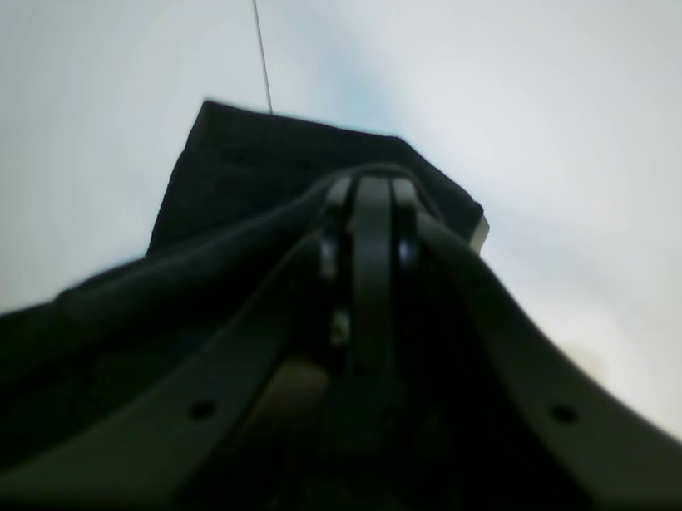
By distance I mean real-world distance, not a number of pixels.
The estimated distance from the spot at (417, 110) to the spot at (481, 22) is 5.2cm.
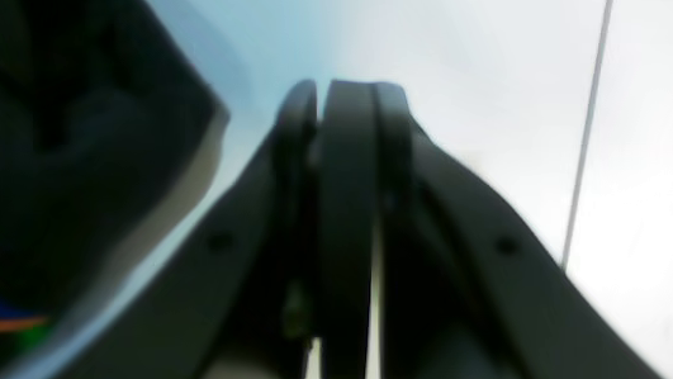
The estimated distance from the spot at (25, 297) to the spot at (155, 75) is 7.5cm.
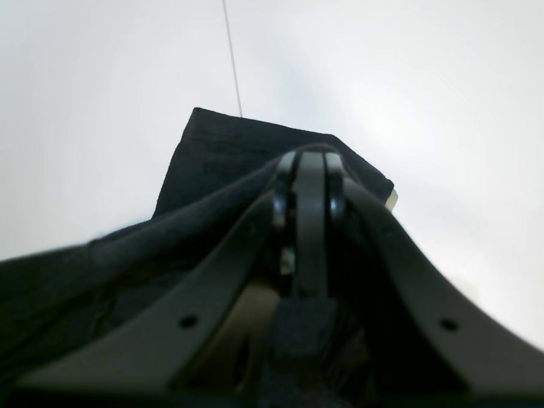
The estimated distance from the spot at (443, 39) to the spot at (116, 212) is 27.5cm.
